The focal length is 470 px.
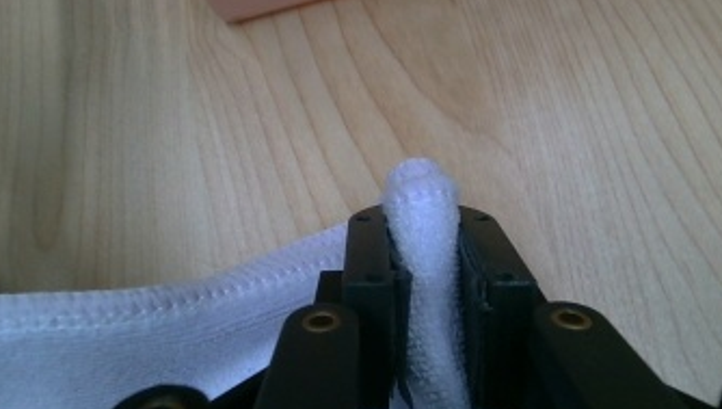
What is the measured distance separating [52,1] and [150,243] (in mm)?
100

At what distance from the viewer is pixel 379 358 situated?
0.07 m

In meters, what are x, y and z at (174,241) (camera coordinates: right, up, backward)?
(-0.051, -0.010, -0.132)

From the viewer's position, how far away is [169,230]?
13.3cm

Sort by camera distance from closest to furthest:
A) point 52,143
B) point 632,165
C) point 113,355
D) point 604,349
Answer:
point 604,349 → point 113,355 → point 632,165 → point 52,143

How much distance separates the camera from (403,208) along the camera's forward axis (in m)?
0.09

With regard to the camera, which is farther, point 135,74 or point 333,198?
point 135,74

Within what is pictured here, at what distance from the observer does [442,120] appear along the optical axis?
5.22 inches

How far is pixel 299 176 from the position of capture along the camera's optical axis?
0.13 meters

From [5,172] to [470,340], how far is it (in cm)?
14.7

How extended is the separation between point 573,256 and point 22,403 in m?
0.12

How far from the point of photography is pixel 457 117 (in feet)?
0.43

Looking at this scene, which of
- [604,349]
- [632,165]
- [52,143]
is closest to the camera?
[604,349]

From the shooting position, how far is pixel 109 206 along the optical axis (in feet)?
0.45

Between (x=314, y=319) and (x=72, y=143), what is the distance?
11.7cm

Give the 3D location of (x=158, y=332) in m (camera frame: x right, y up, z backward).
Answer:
(-0.041, -0.026, -0.097)

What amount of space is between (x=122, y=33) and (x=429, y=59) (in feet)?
0.33

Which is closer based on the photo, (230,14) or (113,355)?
(113,355)

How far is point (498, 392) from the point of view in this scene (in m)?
0.07

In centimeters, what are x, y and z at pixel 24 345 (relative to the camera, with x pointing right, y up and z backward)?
(-6.6, -2.8, -9.4)

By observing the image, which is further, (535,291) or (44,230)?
(44,230)

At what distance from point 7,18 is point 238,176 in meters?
0.11

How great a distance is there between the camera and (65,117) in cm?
15.0
